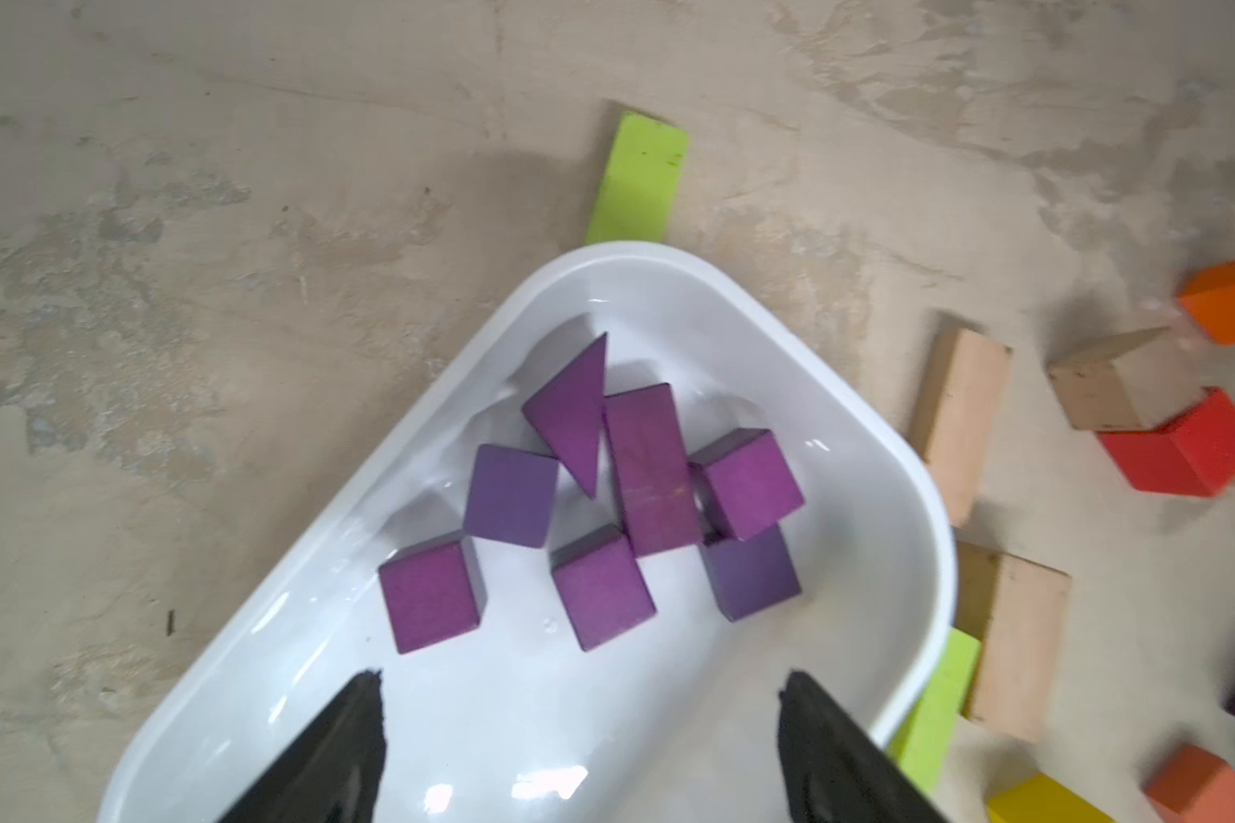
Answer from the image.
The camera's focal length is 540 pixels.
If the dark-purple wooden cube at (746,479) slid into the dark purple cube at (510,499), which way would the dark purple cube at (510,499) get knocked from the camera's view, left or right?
Left
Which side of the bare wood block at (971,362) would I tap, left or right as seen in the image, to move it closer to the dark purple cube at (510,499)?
Right
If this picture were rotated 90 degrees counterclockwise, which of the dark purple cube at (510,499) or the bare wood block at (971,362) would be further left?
The bare wood block
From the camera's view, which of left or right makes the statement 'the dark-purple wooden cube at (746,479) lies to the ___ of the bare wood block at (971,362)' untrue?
Right
